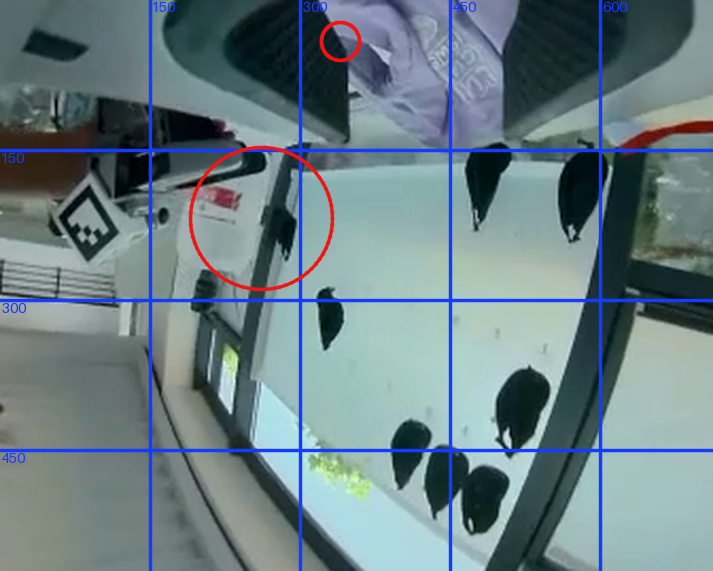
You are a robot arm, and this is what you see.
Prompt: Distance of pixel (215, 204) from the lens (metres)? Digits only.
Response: 1.0

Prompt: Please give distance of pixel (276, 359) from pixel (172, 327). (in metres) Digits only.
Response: 1.3

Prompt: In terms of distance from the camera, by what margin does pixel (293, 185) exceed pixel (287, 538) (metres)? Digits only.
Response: 0.4

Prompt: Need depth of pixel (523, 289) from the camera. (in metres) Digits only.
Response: 0.8

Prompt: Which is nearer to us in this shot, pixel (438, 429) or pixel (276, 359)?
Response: pixel (438, 429)

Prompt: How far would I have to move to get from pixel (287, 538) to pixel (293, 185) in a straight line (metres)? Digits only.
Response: 1.9

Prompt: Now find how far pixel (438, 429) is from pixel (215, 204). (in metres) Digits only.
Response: 1.0

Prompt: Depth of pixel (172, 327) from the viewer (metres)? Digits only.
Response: 2.5

